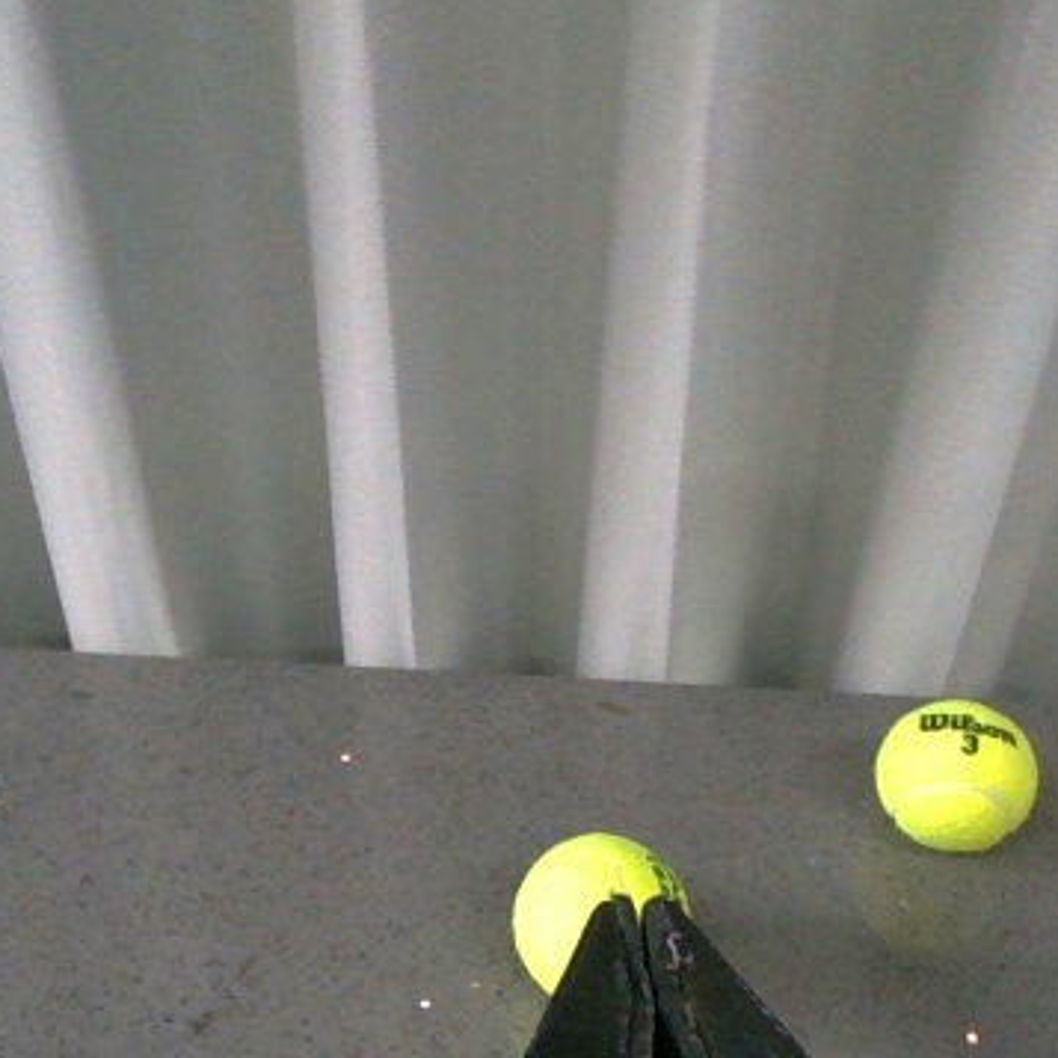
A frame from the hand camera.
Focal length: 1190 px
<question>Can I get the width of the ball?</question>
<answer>6.9 cm</answer>
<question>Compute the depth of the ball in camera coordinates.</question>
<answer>51.3 cm</answer>
